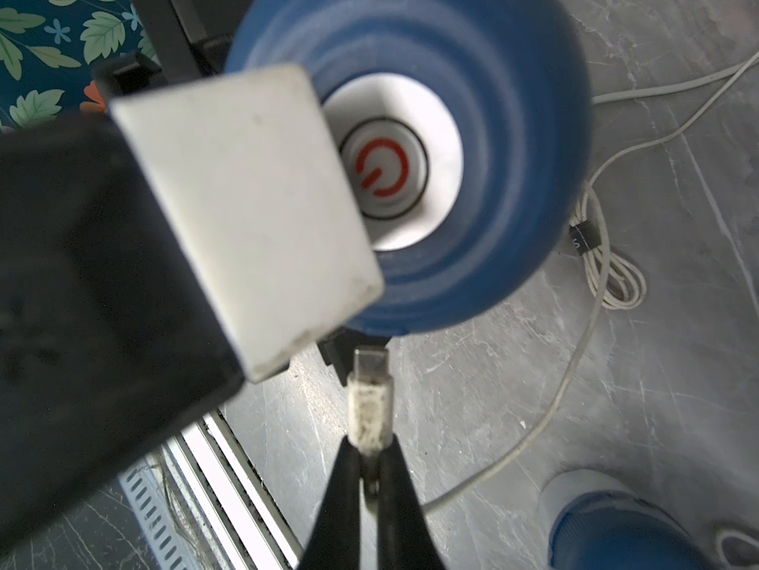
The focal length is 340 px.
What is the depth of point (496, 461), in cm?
30.0
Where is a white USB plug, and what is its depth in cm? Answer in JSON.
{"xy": [370, 395], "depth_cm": 8.3}
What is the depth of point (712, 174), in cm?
30.2
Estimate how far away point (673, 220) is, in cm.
30.2
